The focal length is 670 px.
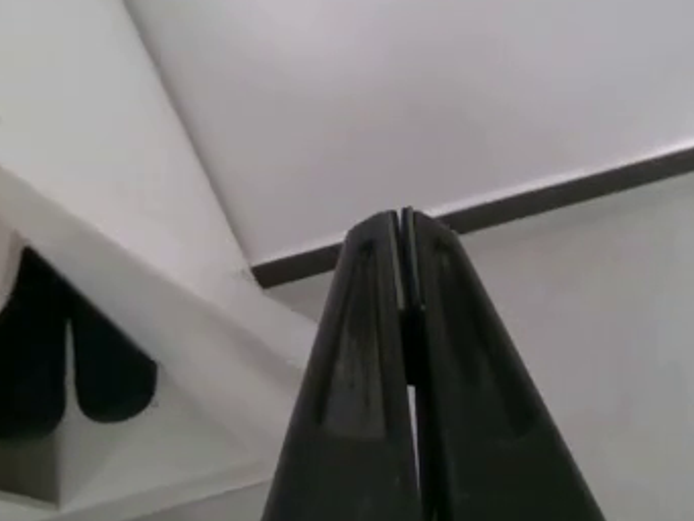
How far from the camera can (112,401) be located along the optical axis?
701 millimetres

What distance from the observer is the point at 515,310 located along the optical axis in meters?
1.002

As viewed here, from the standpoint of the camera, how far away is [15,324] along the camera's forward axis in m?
0.742

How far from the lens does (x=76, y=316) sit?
0.742m

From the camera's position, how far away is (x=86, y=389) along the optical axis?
0.709 m

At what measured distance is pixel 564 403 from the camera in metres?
0.941
